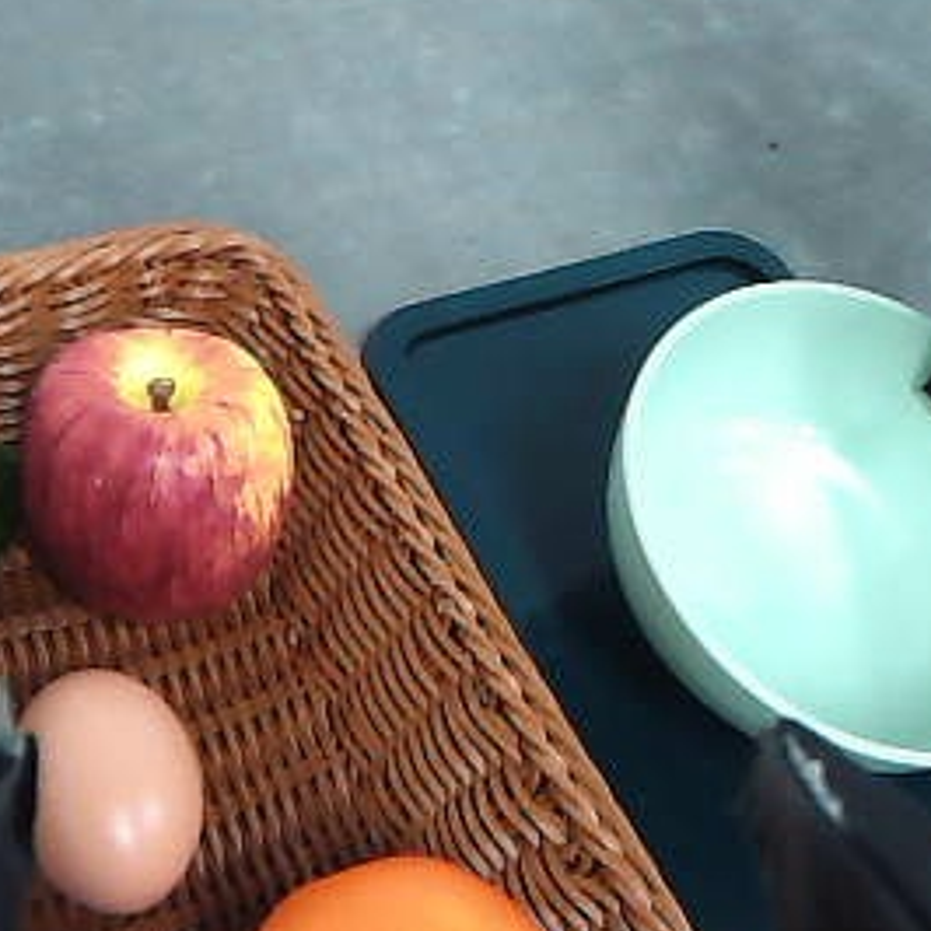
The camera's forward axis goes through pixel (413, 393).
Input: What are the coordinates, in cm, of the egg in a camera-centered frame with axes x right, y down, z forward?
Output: (-6.6, 8.9, 36.5)
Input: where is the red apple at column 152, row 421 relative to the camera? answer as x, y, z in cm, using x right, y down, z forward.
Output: (-6.4, 0.7, 39.0)
